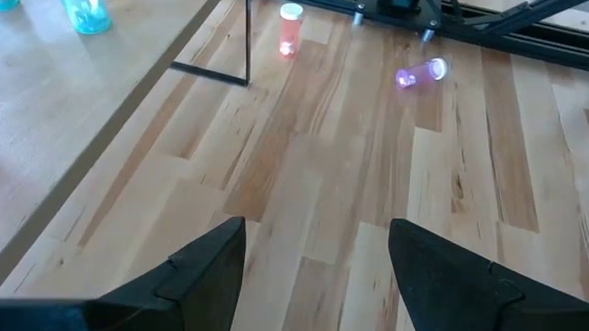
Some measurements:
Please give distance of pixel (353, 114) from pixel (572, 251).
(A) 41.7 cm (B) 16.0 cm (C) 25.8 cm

C

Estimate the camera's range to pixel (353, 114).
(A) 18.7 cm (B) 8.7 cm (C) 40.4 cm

C

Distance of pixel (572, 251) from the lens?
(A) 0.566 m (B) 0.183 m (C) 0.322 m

C

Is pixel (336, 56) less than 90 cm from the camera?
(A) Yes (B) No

A

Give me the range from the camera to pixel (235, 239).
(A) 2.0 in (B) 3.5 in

B

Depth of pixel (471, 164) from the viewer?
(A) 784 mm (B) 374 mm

B

